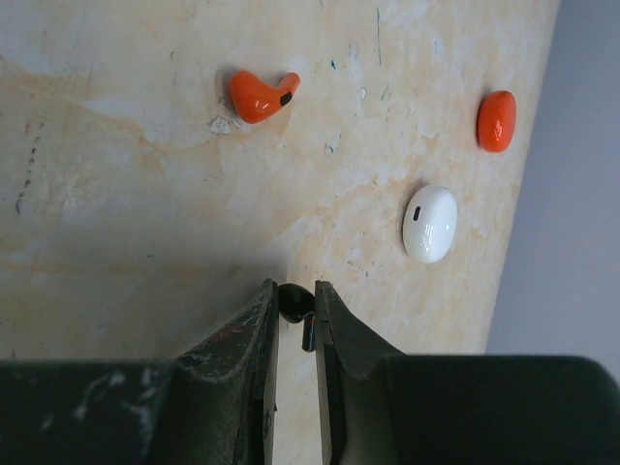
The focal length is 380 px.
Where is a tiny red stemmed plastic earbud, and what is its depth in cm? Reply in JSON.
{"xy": [257, 101], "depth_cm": 11.8}
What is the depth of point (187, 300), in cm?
12.4
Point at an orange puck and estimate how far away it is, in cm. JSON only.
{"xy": [498, 107], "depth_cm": 29.3}
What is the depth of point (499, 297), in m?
0.538
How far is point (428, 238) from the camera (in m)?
0.226
